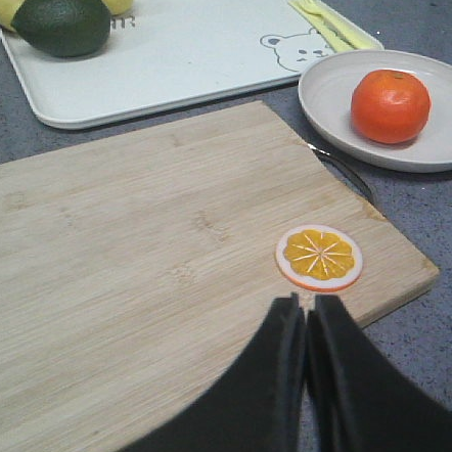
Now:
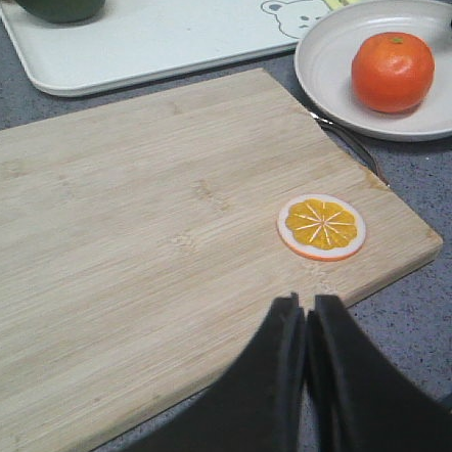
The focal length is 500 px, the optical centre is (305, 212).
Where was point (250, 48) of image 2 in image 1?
[249, 81]
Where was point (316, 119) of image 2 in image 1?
[313, 150]
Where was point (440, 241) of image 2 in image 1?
[436, 271]
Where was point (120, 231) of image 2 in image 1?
[120, 263]
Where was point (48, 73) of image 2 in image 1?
[52, 106]
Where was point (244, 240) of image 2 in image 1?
[243, 271]
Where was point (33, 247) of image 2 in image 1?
[34, 279]
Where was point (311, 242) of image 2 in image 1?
[309, 273]
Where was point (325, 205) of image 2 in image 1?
[323, 235]
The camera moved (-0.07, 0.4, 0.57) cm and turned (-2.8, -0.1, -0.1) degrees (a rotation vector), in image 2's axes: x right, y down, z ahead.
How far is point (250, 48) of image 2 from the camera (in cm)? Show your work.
In image 1: (249, 81)
Lens distortion: small
With the camera's turn undone = (249, 81) rotated by (2.8, 0.1, 0.1) degrees = (249, 54)
Parallax in y = 54 − 48 = 6 px, too small to triangulate
Depth by eye ≈ 50.0 cm
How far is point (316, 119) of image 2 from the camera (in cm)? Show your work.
In image 1: (313, 150)
Lens distortion: small
With the camera's turn undone = (313, 150) rotated by (2.8, 0.1, 0.1) degrees = (314, 125)
Parallax in y = 125 − 119 = 6 px, too small to triangulate
Depth by eye ≈ 42.2 cm
